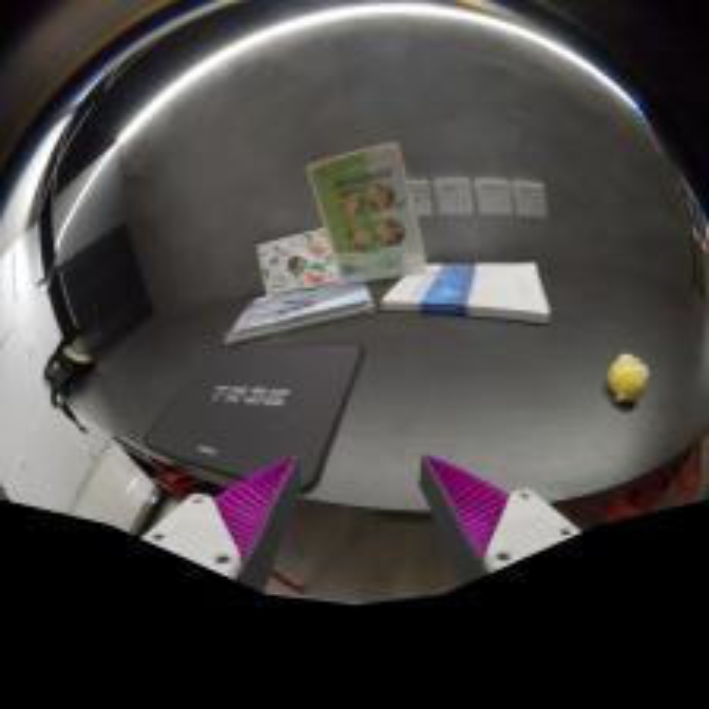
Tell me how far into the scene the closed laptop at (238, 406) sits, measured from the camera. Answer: Looks like 34.5 cm.
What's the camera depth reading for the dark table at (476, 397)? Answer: Estimated at 28.6 cm.
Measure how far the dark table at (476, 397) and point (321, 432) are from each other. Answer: It comes to 17.4 cm.
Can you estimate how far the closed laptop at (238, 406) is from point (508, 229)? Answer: I get 69.1 cm.
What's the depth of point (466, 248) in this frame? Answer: About 61.9 cm.
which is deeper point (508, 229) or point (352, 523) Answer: Point (352, 523), it's more distant.
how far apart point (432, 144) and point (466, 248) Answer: approx 28.1 cm
